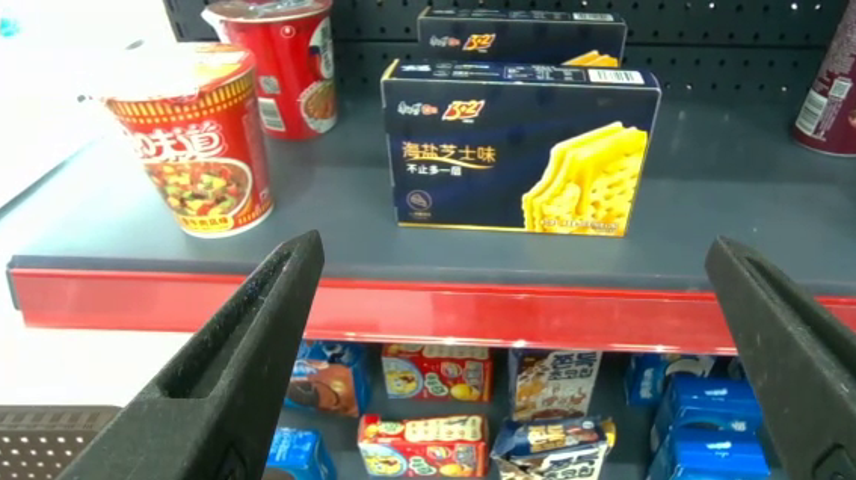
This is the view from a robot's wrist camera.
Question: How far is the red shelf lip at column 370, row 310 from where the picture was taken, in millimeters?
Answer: Its depth is about 284 mm.

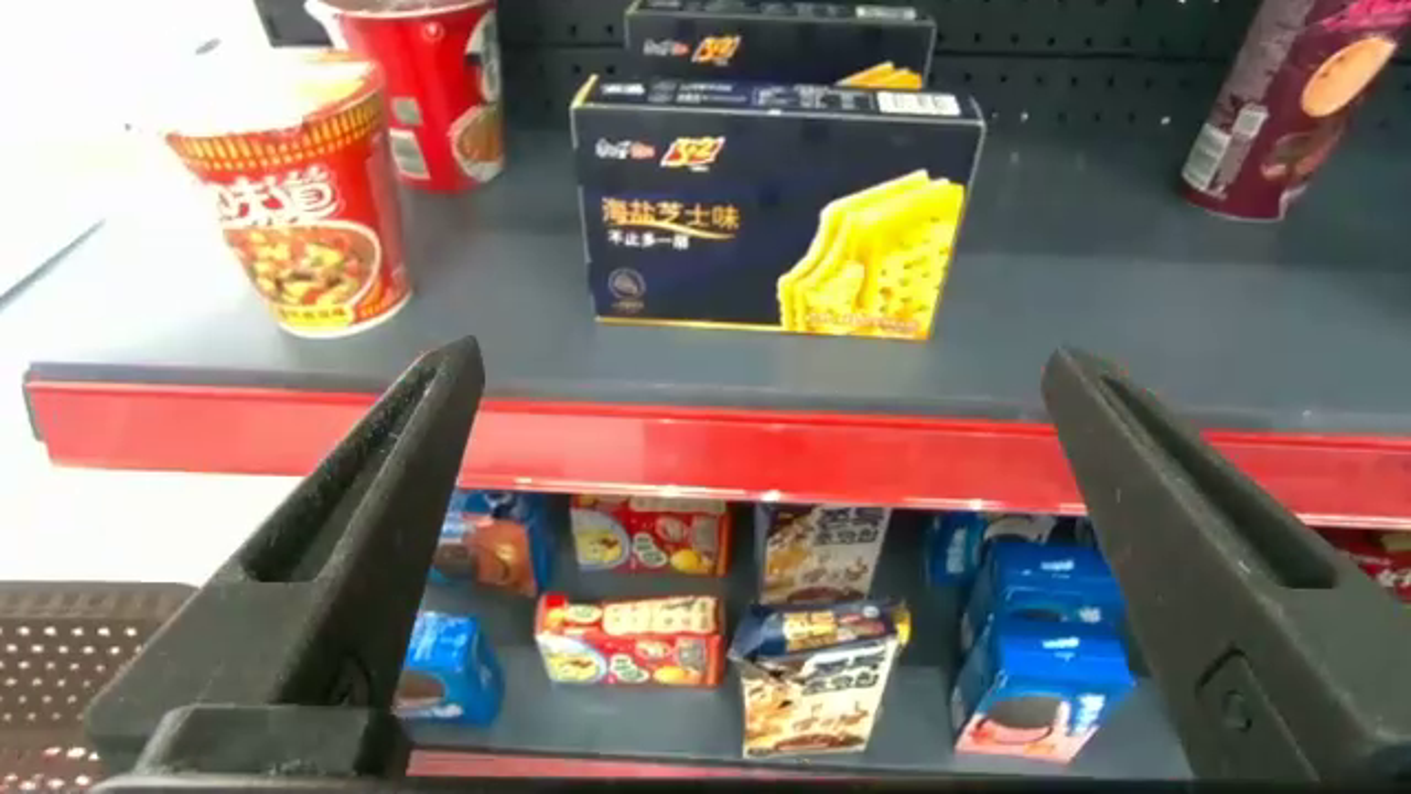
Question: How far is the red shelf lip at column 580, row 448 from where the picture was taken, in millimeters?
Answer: Its depth is about 284 mm.

